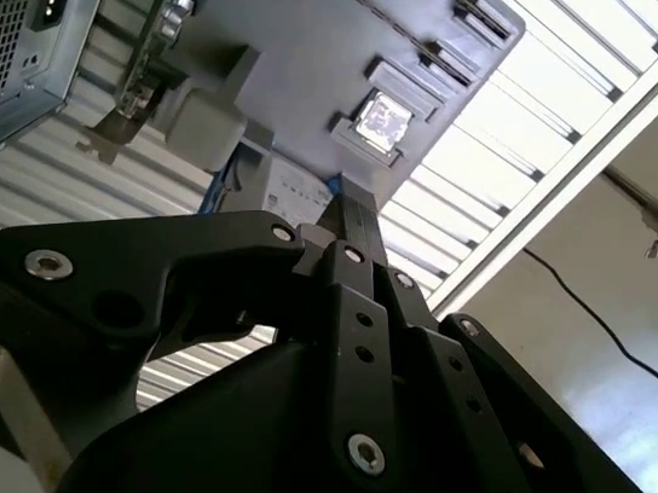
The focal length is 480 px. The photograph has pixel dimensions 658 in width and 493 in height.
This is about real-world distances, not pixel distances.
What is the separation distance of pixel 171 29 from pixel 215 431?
0.245 metres

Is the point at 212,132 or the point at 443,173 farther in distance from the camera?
the point at 443,173

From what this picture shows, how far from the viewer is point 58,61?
31.9 cm

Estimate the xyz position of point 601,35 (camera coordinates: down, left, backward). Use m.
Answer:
(-0.147, -0.190, -0.327)

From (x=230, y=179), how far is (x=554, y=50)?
0.798ft

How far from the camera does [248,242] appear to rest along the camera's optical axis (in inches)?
3.94

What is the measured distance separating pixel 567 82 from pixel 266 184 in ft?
0.759

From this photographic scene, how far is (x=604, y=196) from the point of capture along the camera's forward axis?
4.271 ft

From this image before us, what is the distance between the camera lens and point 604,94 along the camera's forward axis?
35.1 cm

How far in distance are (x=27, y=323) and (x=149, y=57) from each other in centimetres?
22.9

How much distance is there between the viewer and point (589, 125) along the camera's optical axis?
0.363 metres

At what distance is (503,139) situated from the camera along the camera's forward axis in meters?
0.368

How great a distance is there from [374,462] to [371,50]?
0.308 metres

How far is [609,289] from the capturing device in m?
1.497

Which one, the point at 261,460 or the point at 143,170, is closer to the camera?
the point at 261,460

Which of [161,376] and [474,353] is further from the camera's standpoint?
[161,376]

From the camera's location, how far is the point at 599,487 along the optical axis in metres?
0.081

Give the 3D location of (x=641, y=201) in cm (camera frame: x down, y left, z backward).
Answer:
(-5.3, -36.8, -55.7)

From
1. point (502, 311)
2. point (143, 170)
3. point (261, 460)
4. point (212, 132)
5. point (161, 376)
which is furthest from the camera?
point (502, 311)

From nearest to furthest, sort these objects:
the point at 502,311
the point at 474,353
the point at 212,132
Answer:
the point at 474,353 < the point at 212,132 < the point at 502,311

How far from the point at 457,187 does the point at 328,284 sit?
313 millimetres

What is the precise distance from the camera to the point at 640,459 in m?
2.053

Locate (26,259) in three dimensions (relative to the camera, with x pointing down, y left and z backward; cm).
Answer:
(0.2, 4.4, -6.9)
